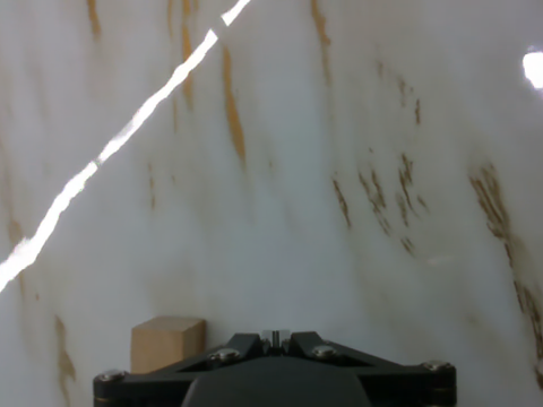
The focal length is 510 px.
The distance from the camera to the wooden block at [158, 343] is 267 millimetres.
